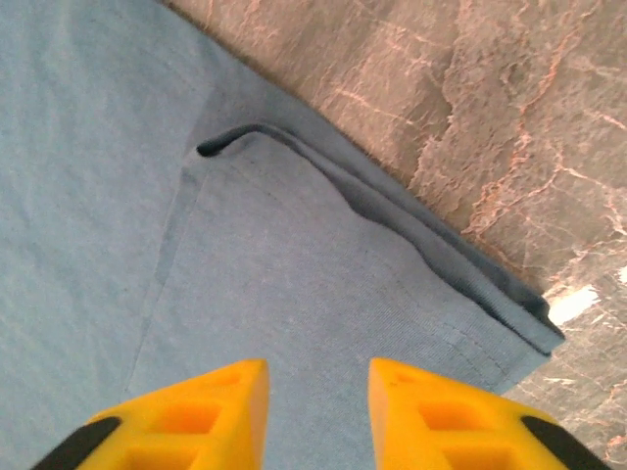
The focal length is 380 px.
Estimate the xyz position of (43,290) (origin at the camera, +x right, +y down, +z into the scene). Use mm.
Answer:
(-150, 32, 207)

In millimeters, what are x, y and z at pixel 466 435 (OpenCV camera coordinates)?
(23, 32, 59)

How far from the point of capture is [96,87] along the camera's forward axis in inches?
5.89

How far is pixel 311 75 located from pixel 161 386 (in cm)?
17.2

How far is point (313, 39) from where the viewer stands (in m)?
0.12

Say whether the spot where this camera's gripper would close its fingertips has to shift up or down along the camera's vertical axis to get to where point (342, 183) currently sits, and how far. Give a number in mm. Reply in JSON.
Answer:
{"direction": "up", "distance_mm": 51}

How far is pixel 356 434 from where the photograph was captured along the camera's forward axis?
16.2cm

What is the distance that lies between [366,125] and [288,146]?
27mm

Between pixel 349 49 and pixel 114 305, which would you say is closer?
pixel 349 49

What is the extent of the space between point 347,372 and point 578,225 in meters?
0.10

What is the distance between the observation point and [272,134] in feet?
0.42

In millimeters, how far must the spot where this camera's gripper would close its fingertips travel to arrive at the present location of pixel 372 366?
15

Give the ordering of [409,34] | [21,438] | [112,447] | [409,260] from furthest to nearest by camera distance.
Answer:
1. [21,438]
2. [409,260]
3. [409,34]
4. [112,447]

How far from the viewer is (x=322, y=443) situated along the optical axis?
0.560 ft

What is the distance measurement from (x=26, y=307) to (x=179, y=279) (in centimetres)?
12.1

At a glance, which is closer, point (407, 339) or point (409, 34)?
point (409, 34)

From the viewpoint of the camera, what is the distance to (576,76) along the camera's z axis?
3.80 inches

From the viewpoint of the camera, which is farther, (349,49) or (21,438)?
(21,438)

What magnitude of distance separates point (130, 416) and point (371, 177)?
3.44 inches

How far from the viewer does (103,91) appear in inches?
5.88

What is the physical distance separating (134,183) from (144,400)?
113mm

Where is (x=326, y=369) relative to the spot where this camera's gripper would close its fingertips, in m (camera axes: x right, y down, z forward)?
(0.003, 0.021, 0.062)

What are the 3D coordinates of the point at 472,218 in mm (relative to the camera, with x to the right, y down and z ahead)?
(47, -4, 117)

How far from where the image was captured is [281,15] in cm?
11.6

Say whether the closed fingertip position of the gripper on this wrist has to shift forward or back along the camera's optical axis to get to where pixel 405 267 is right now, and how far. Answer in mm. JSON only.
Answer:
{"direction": "forward", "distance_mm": 35}

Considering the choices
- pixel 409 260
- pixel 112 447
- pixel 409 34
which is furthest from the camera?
pixel 409 260

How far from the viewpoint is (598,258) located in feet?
0.36
